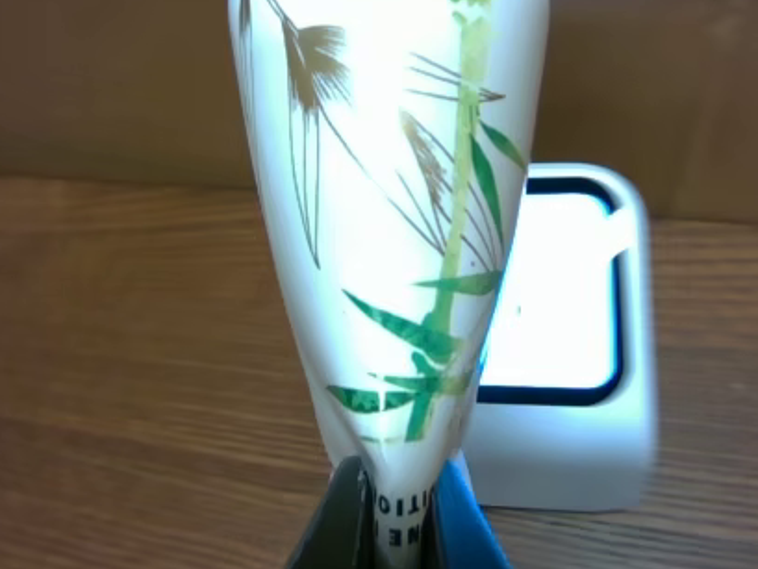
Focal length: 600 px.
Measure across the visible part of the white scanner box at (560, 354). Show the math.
True span: about 13.7 cm
Edge pixels: (560, 165), (560, 508)
Span in the image = 508 - 165 = 343 px
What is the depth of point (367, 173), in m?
0.074
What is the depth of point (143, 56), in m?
0.319
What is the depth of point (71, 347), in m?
0.341
